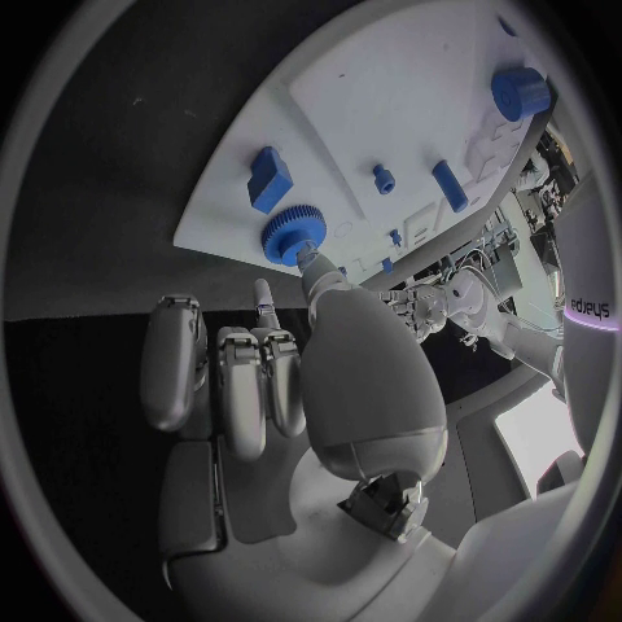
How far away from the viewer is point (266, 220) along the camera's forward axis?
12.9 cm

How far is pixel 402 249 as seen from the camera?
30.7 cm

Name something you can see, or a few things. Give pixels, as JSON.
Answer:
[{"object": "pale curved panel", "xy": [590, 307]}]

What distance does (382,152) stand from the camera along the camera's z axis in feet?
0.294

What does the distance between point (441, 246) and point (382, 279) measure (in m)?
0.216

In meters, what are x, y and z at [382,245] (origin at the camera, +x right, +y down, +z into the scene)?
(0.124, -0.084, 0.262)

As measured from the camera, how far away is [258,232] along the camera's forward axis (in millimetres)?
138

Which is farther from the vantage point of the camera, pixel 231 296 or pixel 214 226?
pixel 231 296

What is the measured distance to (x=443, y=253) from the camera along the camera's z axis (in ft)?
1.702

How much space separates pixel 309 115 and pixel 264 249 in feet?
0.305

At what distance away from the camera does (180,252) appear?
0.121m

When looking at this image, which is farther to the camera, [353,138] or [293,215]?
[293,215]

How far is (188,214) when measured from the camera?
3.67 inches

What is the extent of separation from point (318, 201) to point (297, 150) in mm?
47

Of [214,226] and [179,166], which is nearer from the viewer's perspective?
[179,166]

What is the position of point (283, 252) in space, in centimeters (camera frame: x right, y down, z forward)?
(-2.0, -3.8, 14.0)

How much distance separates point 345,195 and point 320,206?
0.075ft

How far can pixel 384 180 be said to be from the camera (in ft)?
0.316
